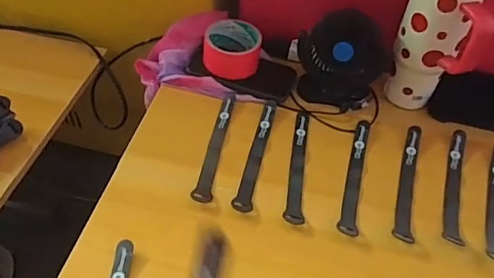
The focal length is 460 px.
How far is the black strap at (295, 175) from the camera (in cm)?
61.7
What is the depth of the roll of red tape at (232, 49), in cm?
70.1
